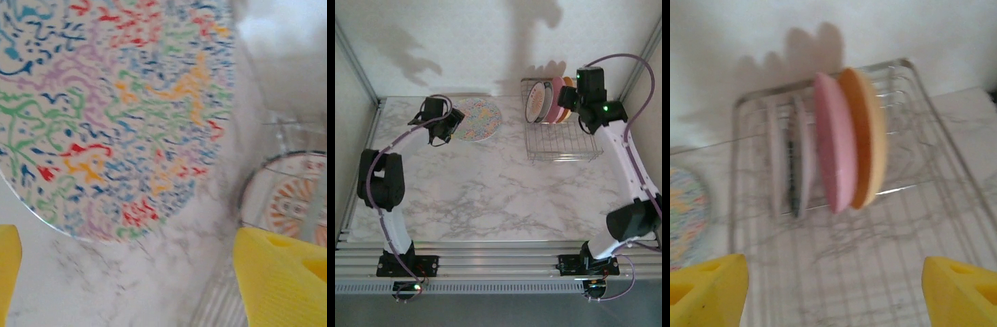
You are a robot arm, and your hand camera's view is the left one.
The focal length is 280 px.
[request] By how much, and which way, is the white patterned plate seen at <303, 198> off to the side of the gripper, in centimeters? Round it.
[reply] Probably 23 cm right.
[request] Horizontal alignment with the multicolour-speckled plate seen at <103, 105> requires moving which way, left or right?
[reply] For the multicolour-speckled plate seen at <103, 105>, it's left.
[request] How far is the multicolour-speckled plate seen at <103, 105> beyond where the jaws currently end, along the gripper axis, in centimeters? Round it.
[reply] Around 12 cm forward.
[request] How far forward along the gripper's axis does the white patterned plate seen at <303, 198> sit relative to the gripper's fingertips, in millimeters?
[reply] Something like 222 mm.
